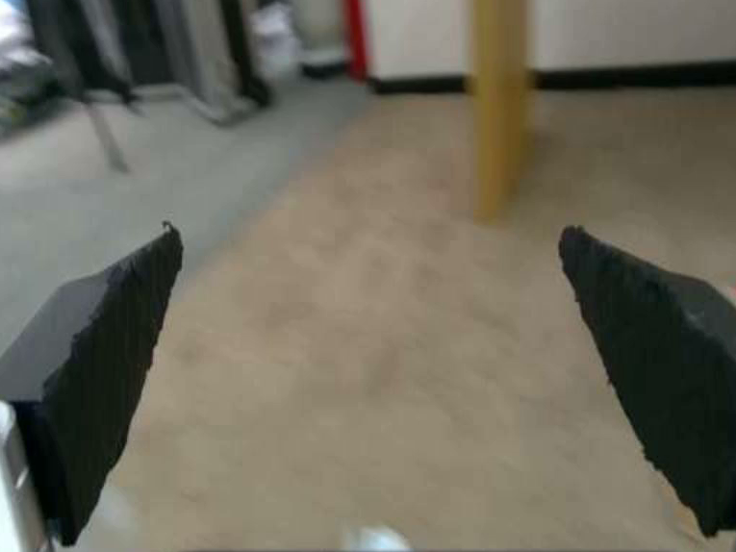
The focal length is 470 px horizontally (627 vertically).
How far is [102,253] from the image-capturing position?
1.175m

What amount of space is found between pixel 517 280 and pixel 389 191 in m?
0.398

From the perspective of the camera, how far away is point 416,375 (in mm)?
707

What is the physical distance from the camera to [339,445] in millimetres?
644

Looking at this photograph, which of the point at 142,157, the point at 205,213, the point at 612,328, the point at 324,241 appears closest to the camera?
the point at 612,328

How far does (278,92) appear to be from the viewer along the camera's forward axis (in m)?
1.898

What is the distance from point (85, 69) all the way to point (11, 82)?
0.467 m

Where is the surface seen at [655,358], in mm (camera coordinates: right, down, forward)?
(57, 12, 97)

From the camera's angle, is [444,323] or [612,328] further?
[444,323]

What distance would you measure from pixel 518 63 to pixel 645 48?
459mm

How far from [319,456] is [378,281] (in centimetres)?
31.6

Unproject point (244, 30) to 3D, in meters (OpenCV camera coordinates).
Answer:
(-0.459, -0.686, 1.664)

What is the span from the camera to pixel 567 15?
1.291 metres

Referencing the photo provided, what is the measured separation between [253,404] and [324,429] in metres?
0.130

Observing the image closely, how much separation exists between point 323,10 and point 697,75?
4.076 ft

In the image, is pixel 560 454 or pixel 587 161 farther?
pixel 587 161

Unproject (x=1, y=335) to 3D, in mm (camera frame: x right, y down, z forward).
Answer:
(-829, 101, 991)

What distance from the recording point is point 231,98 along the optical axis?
1.715 metres

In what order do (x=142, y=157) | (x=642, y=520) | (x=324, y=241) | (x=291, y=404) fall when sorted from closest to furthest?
(x=642, y=520) → (x=291, y=404) → (x=324, y=241) → (x=142, y=157)

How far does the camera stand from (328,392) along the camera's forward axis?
712 mm

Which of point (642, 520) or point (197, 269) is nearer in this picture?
point (642, 520)

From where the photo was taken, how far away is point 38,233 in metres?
1.357

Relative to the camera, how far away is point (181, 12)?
66.07 inches
